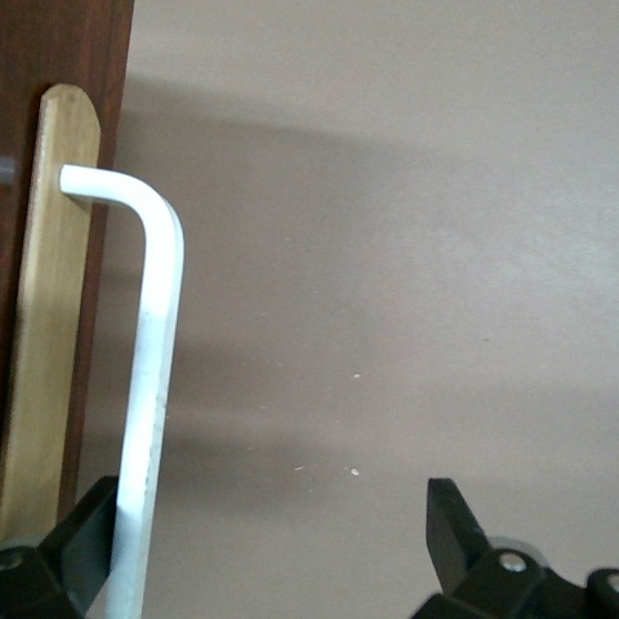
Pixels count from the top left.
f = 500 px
Centering the tool tip on the white handle @ (102, 186) calls for a sideways translation of 44 millimetres to the left.
In the tool frame, the up-or-down offset from the tool line to the white handle @ (102, 186) is 99 millimetres up.
